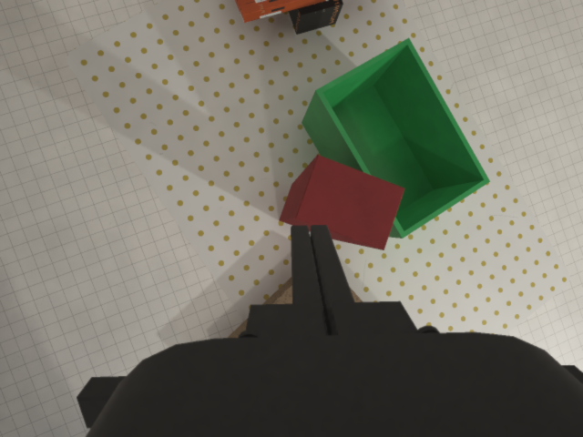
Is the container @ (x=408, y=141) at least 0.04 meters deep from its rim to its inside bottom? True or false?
true
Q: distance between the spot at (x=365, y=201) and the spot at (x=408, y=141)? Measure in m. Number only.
0.19
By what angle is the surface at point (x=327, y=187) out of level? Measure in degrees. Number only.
0
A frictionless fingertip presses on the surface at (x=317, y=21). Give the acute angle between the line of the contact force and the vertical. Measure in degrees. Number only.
90
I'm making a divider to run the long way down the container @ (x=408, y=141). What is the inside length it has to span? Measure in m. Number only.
0.14
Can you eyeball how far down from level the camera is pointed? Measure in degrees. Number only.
83
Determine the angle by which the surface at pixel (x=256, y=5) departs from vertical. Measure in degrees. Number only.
76
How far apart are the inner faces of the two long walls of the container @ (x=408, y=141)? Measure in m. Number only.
0.09
